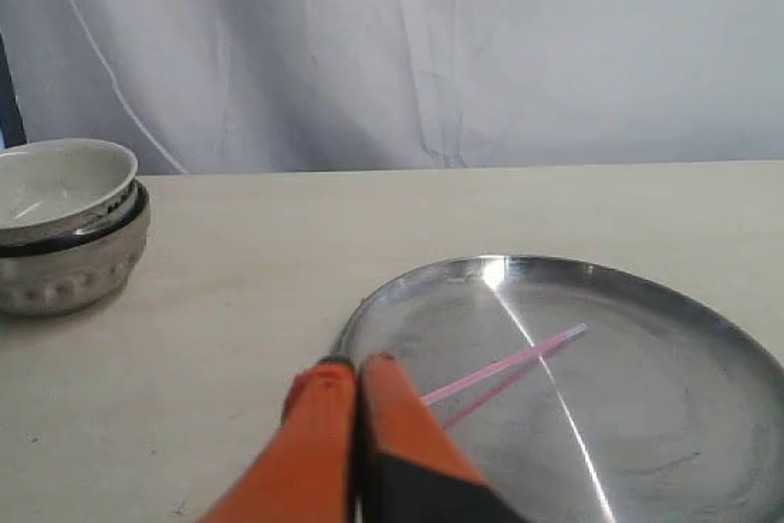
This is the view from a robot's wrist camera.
(1) In the picture, would the plate at 692,479 be moved right or left to get to the stick at 509,364?
Solution: Left
(2) If the plate at 692,479 were slid to the stick at 509,364, which way would it move in the image, down or up?
Solution: Up
